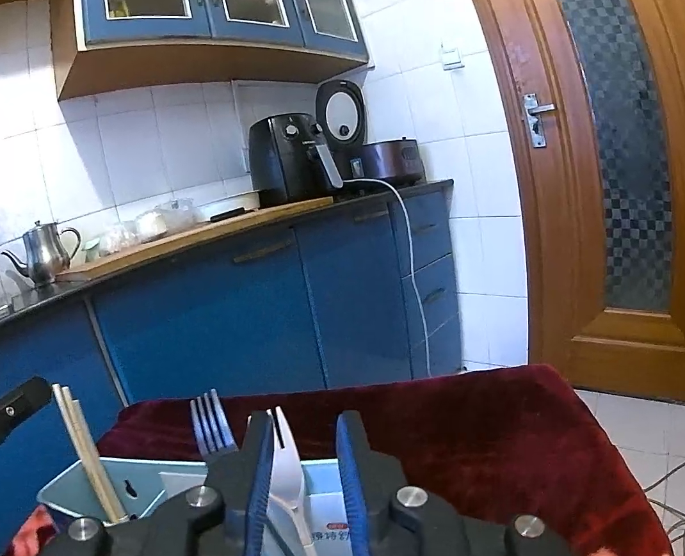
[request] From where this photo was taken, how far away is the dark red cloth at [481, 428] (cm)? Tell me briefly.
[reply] Roughly 33.9 cm.
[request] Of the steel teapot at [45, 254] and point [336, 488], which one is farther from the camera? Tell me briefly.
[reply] The steel teapot at [45, 254].
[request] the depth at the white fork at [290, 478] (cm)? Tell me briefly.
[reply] About 18.0 cm from the camera.
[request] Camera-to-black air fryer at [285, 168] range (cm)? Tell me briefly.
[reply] 110.0 cm from the camera.
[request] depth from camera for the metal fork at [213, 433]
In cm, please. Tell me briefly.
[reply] 18.8 cm or so.
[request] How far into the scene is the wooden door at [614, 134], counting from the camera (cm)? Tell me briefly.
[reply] Depth: 95.5 cm.
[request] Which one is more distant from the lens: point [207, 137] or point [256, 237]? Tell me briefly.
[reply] The farther one is point [207, 137].
